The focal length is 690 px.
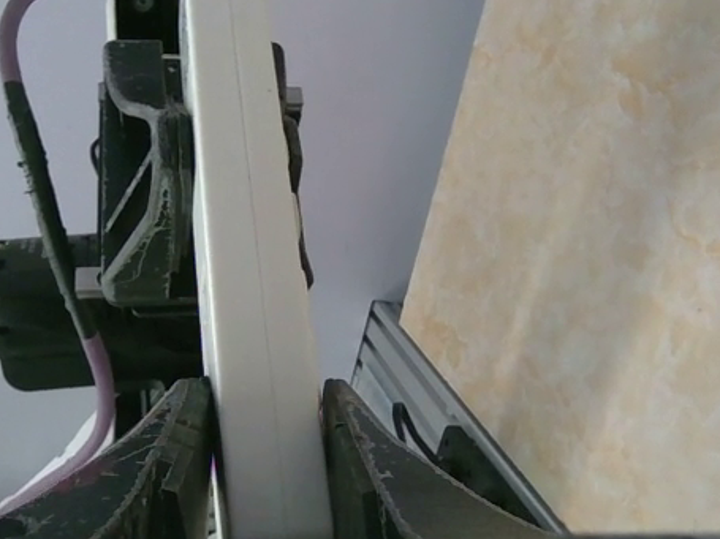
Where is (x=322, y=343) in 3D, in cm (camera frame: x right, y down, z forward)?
(-4.3, 8.2, 74.8)

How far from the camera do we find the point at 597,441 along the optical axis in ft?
1.372

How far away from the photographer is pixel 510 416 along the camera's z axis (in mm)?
502

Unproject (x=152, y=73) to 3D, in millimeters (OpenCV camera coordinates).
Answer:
(-72, -68, 232)

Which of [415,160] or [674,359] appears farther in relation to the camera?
[415,160]

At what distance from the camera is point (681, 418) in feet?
1.201

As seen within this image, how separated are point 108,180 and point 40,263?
83mm

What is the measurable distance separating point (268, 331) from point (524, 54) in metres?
0.458

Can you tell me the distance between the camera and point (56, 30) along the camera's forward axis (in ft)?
1.807

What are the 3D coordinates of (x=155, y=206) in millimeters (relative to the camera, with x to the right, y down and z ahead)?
(-52, -16, 169)

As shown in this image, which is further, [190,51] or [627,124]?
[627,124]

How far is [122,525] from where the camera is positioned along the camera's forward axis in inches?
2.71

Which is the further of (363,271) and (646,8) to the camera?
(363,271)

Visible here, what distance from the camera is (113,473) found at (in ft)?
0.286

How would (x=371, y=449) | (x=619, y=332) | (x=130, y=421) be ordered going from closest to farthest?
(x=371, y=449) → (x=130, y=421) → (x=619, y=332)

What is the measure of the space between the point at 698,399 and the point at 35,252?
1.076ft

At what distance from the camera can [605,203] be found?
436 millimetres

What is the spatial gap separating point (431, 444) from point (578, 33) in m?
0.340

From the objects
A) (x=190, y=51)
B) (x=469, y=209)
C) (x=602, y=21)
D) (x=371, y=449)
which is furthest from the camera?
(x=469, y=209)

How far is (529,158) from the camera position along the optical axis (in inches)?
20.23

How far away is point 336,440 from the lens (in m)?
0.112

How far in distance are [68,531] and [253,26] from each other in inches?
4.95

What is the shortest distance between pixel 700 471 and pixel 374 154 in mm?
420
